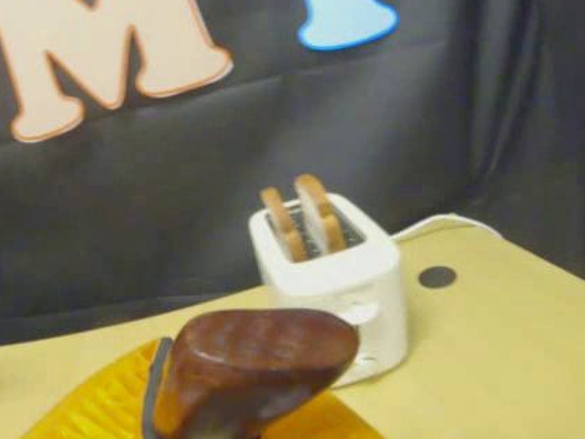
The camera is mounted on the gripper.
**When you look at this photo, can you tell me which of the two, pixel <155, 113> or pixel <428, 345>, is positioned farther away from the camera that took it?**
pixel <155, 113>

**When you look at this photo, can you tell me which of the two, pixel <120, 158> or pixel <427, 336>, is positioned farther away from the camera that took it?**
pixel <120, 158>

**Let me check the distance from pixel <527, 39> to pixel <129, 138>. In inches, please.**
30.4

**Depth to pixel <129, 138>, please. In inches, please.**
24.9

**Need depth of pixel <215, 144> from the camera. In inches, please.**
26.3

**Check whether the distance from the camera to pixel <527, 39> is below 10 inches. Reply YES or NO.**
NO.

